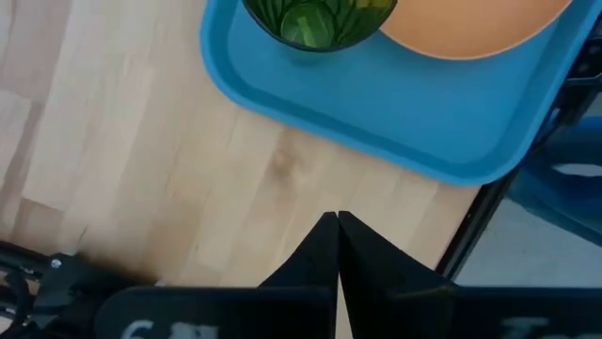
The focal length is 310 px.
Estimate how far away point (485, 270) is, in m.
0.483
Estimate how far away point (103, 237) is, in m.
0.343
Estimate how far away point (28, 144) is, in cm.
31.8
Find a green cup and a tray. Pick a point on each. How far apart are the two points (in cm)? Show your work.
Green cup: at (314, 24), depth ≈ 31.0 cm
Tray: at (442, 116), depth ≈ 34.3 cm
Difference in the image plane ≈ 17.0 cm
Depth difference = 34.3 − 31.0 = 3.3 cm
Total distance = √(difference in the image plane² + depth difference²) = √(17.0² + 3.3²) = 17.3 cm
